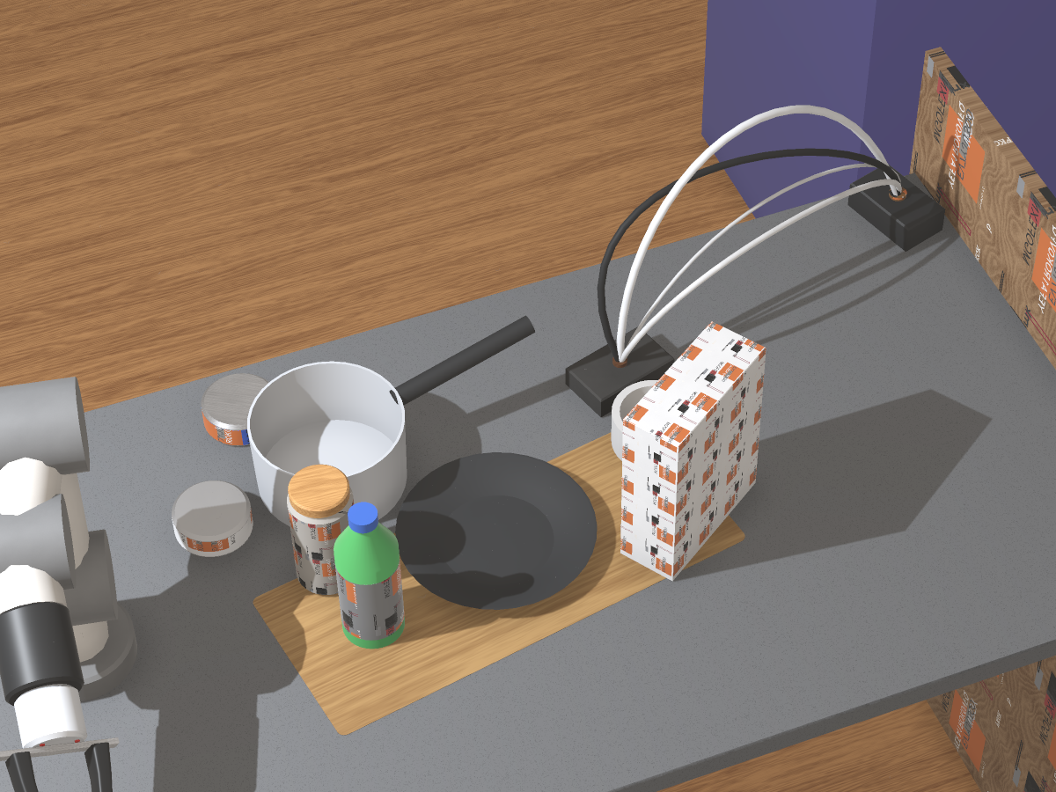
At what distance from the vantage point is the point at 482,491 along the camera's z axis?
2.815 m

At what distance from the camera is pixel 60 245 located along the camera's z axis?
4273mm

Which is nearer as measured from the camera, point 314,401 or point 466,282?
point 314,401

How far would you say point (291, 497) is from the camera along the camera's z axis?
2.635 m

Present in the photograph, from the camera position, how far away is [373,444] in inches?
112.84

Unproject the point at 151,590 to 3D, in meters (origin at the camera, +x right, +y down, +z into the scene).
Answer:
(-0.400, 0.207, 2.739)

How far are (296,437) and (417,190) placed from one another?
1.527 metres

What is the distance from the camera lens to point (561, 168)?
4.379 m

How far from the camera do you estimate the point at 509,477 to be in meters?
2.821

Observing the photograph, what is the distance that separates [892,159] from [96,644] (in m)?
1.651

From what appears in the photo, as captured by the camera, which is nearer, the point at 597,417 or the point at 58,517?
the point at 58,517

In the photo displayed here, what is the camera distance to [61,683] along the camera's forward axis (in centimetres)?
239.8

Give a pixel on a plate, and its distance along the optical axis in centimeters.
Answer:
[495,531], 278.1 centimeters

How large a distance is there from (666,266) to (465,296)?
1.162m

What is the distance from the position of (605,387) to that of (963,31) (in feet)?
3.551

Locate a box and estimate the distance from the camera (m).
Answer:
[691,450], 2.608 m

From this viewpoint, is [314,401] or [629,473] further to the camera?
[314,401]

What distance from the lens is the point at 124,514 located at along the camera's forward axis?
9.219 feet

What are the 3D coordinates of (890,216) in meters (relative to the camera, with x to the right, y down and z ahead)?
(0.428, -0.213, 3.049)
